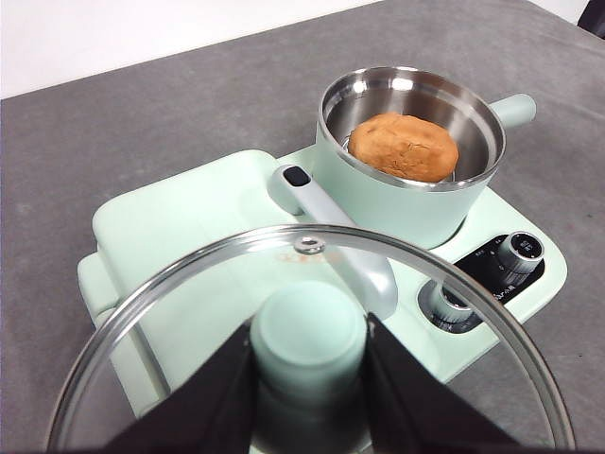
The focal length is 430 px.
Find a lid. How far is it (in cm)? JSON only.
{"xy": [189, 311], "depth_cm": 29.2}
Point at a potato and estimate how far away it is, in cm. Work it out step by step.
Position in the image: (405, 148)
Opposite edges: (351, 131), (458, 160)
Apparent span = sqrt((458 - 351)^2 + (160 - 131)^2) = 111 px
Physical span ≈ 9.1 cm
Depth = focal length * physical span / apparent span = 430 * 9.1 / 111 = 35.3 cm
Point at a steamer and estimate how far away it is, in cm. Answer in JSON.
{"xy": [403, 202], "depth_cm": 32.6}
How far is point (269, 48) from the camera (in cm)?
67.6
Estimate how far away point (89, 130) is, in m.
0.52
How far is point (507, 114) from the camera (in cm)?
42.0
